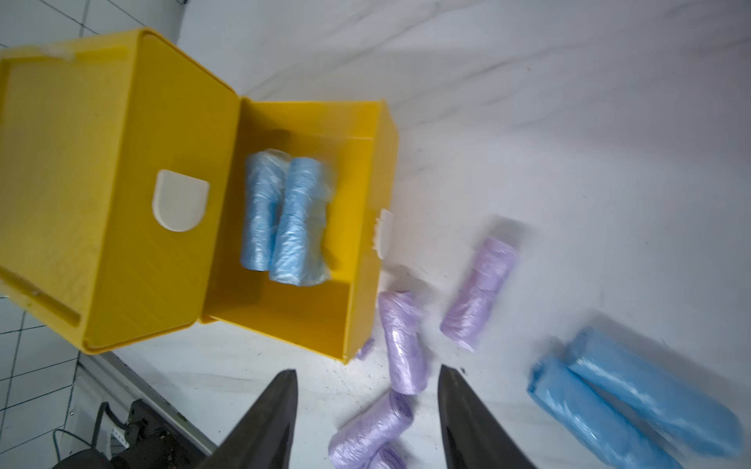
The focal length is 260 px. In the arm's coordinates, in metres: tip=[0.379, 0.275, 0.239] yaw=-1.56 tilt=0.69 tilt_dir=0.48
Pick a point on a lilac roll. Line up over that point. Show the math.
Lilac roll: pixel (465, 319)
Where the gripper would land: (436, 310)
Gap right in the picture ≈ 0.031 m
Gap up in the picture ≈ -0.003 m
Picture right, in the arm's axes = (cos(yaw), sin(yaw)) = (cos(-1.56), sin(-1.56)) = (0.011, -1.000)
Picture up, in the arm's axes = (-sin(yaw), cos(yaw)) = (1.000, 0.011)
Move = gap right × picture right + gap up × picture up = 0.031 × (0.011, -1.000) + (-0.003) × (1.000, 0.011) = (-0.003, -0.031) m
Goal = tip + move = (0.379, 0.275) + (-0.003, -0.031) = (0.376, 0.244) m
Distance to move = √((-0.003)² + (-0.031)²) = 0.031 m
Already lined up (within 0.02 m)? 0.031 ≥ 0.02, so no
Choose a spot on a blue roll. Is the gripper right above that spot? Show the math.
Blue roll: pixel (674, 406)
Where the gripper would land: (436, 310)
Gap right in the picture ≈ 0.178 m
Gap up in the picture ≈ -0.054 m
Picture right, in the arm's axes = (cos(yaw), sin(yaw)) = (cos(-1.56), sin(-1.56)) = (0.011, -1.000)
Picture up, in the arm's axes = (-sin(yaw), cos(yaw)) = (1.000, 0.011)
Move = gap right × picture right + gap up × picture up = 0.178 × (0.011, -1.000) + (-0.054) × (1.000, 0.011) = (-0.052, -0.179) m
Goal = tip + move = (0.379, 0.275) + (-0.052, -0.179) = (0.327, 0.096) m
Distance to move = √((-0.052)² + (-0.179)²) = 0.186 m
Lined up (within 0.02 m)? 0.186 ≥ 0.02, so no
